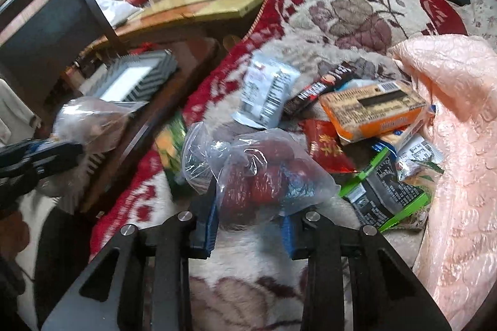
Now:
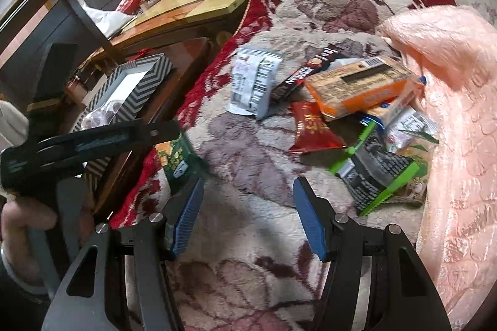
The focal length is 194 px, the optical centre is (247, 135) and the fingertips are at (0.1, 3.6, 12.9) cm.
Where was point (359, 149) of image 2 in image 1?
[370, 175]
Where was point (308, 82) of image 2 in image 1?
[324, 100]
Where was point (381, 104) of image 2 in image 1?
[394, 131]
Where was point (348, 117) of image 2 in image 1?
[363, 141]
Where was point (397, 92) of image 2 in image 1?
[410, 121]
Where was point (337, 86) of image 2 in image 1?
[355, 109]
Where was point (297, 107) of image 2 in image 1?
[310, 126]
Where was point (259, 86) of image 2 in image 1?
[273, 99]
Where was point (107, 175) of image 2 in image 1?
[99, 173]
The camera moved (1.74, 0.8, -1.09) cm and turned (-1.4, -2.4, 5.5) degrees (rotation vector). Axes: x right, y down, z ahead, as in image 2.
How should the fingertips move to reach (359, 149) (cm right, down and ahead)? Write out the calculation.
In image 1: (370, 175)
Lens distortion: too large to triangulate
Depth by eye ~ 13.6 cm
Right of the camera ~ 9.0 cm
Down from the camera ~ 1.1 cm
Offset = (right, down, depth) - fingertips = (9.0, 1.1, 13.6) - (0.1, 3.6, 12.9) = (8.9, -2.5, 0.7) cm
Is that point where the fingertips would close? no
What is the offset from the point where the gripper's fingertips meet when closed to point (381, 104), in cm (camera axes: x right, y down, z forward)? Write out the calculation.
In image 1: (394, 131)
Lens distortion: too large to triangulate
Depth by eye ~ 14.5 cm
Right of the camera ~ 12.3 cm
Down from the camera ~ -2.9 cm
Offset = (right, down, depth) - fingertips = (12.3, -2.9, 14.5) - (0.1, 3.6, 12.9) = (12.2, -6.5, 1.6) cm
Is that point where the fingertips would close? no
